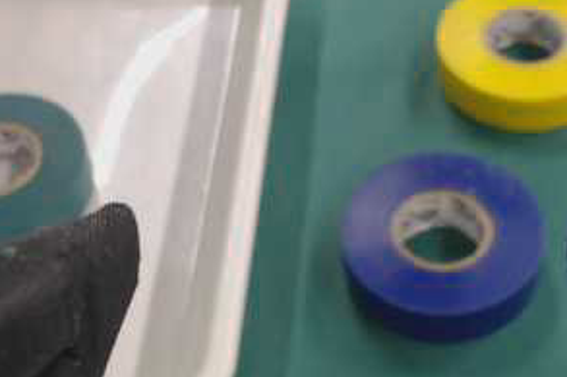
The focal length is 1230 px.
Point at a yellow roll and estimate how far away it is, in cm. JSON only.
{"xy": [527, 45], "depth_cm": 53.4}
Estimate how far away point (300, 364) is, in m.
0.438
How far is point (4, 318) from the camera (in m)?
0.118
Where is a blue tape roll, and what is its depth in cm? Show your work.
Pixel: (426, 300)
Edge pixels: (343, 247), (542, 247)
Span in pixels = 542 − 343 = 199 px
Real span ≈ 7.2 cm
Depth = focal length × real span / span in pixels = 1230 × 7.2 / 199 = 44.5 cm
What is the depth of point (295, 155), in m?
0.501
